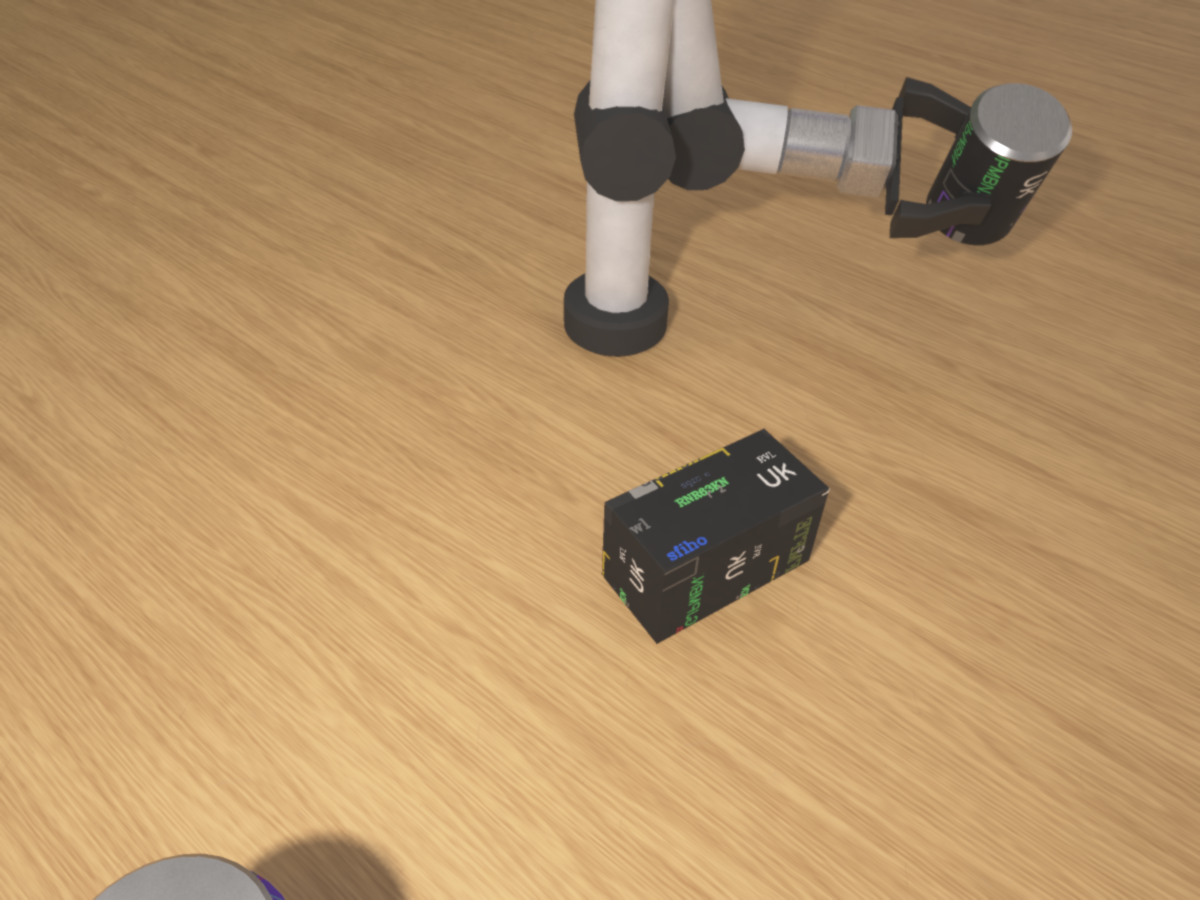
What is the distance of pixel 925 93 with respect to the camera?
74.7 cm

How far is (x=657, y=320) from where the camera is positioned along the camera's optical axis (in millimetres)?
773

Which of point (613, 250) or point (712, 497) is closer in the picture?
point (712, 497)

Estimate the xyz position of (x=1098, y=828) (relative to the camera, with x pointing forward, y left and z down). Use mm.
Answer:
(505, -270, 205)

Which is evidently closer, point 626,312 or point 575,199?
point 626,312

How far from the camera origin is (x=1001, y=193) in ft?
2.314

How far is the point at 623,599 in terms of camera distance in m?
0.602

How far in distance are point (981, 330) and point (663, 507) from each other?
0.418m

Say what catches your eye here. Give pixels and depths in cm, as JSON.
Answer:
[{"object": "box", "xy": [710, 532], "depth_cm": 55.2}]

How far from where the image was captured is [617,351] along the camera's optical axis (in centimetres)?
77.6

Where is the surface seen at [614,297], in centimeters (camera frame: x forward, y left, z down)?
(76.0, -1.2, -12.4)

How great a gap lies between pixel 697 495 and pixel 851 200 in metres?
0.539

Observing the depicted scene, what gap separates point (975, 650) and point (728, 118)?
1.375 feet

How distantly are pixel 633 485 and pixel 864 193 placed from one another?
0.302 metres

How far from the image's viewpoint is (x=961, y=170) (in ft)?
2.338

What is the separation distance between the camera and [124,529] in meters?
0.640

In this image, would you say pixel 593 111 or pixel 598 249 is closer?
pixel 593 111

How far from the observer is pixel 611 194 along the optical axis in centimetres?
68.2
